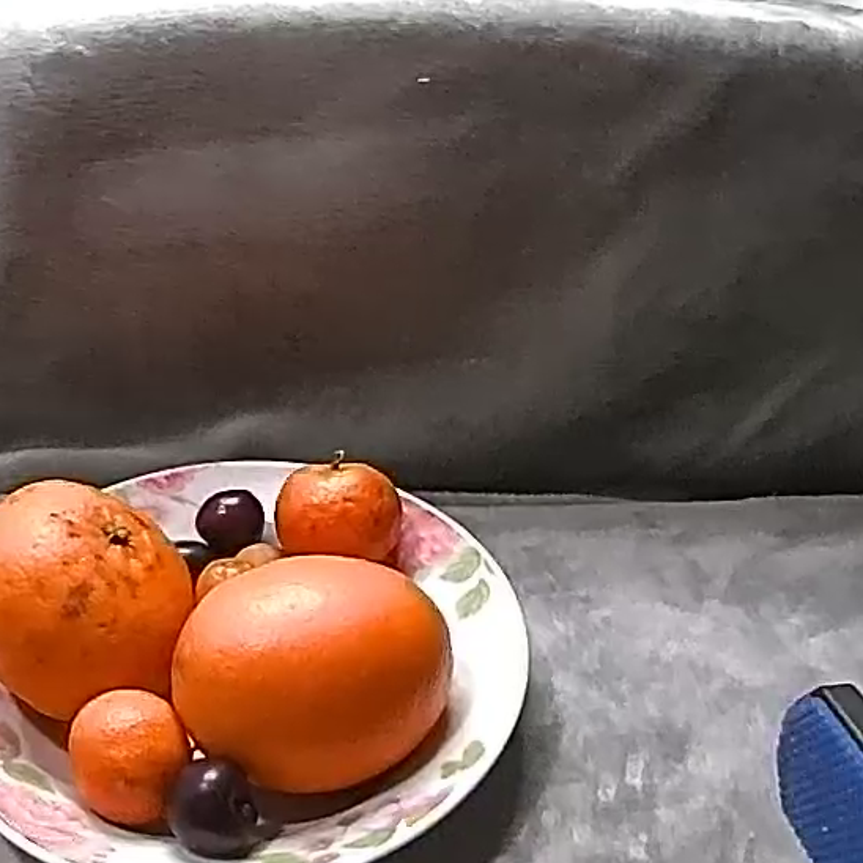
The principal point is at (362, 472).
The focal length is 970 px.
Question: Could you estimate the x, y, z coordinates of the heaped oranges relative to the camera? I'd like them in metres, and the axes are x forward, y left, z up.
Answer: [0.233, 0.015, -0.065]

